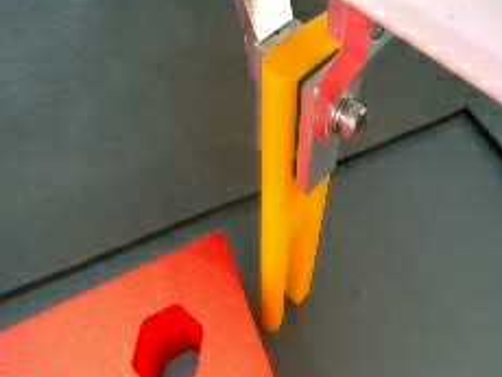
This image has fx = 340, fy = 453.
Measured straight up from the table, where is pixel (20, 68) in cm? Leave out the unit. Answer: 8.4
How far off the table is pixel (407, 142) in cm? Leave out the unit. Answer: 0.0
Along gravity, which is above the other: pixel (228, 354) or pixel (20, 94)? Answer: pixel (20, 94)
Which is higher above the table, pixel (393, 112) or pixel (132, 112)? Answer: pixel (132, 112)
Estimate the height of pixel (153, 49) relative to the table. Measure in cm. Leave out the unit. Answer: 7.9
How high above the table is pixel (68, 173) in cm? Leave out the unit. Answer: 4.3
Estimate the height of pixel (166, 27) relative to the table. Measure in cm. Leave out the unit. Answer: 8.6
